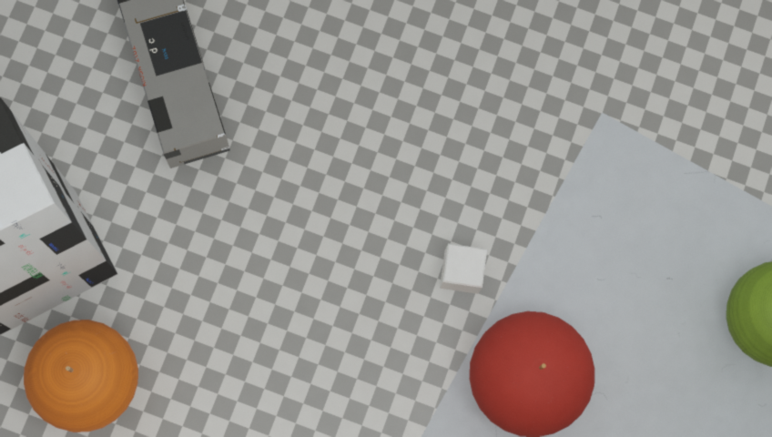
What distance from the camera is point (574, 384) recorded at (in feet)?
2.502

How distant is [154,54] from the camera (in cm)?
82.7

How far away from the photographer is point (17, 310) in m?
0.787

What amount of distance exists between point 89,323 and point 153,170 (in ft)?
0.397

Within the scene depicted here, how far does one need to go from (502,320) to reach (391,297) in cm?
8.5

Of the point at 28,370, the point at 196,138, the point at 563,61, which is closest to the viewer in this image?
the point at 28,370

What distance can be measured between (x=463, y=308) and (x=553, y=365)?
0.314 feet

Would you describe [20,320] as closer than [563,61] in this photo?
Yes

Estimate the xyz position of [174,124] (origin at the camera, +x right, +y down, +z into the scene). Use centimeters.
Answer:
(-13.5, -6.0, 81.7)

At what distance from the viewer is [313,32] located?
87.4 centimetres

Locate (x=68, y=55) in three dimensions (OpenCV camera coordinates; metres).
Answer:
(-0.213, -0.109, 0.863)

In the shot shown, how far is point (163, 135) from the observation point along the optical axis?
815 mm

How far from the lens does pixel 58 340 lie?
764 millimetres

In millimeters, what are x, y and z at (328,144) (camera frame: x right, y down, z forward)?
(-39, -50, 857)

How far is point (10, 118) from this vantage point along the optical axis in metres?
0.647

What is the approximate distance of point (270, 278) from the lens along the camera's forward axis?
83.6cm

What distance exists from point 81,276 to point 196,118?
0.402 ft

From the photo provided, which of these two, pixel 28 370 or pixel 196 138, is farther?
pixel 196 138

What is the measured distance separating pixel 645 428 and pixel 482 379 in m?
0.126

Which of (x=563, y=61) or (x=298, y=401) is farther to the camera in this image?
(x=563, y=61)

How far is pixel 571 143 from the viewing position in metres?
0.865

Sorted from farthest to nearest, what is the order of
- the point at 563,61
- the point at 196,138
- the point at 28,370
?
the point at 563,61
the point at 196,138
the point at 28,370

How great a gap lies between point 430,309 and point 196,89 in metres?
0.207
